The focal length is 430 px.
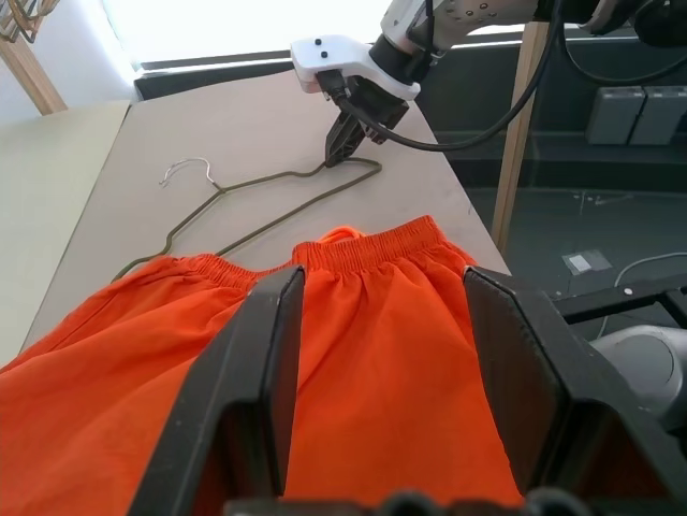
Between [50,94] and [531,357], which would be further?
[50,94]

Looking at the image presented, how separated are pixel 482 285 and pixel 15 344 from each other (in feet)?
1.27

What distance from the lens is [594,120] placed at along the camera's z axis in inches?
45.11

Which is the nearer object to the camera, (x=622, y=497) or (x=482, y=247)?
(x=622, y=497)

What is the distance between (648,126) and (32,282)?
1379 mm

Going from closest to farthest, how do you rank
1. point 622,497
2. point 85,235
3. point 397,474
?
1. point 622,497
2. point 397,474
3. point 85,235

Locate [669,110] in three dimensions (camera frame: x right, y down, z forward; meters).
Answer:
(0.841, -0.379, 1.073)

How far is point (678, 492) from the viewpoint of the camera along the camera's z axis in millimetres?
55

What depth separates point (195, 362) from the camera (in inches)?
2.65

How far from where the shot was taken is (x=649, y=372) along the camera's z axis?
0.34 m

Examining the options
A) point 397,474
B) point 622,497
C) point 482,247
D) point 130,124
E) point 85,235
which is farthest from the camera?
point 130,124

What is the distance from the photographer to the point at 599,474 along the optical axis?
0.07 metres

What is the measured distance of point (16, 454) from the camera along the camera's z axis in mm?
234

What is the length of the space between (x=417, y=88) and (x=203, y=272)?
0.25m

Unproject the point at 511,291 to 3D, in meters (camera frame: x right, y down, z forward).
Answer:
(0.032, 0.007, 0.079)

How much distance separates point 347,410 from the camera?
225 millimetres

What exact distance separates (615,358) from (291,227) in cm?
30.5

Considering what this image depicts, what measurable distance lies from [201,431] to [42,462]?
0.780 feet

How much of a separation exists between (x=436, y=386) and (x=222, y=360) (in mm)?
177

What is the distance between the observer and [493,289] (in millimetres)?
85

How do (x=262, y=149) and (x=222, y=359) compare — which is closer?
(x=222, y=359)

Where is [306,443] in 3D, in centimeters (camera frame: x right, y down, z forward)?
(-2.0, 9.7, 21.8)

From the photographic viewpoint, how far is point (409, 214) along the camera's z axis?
352mm
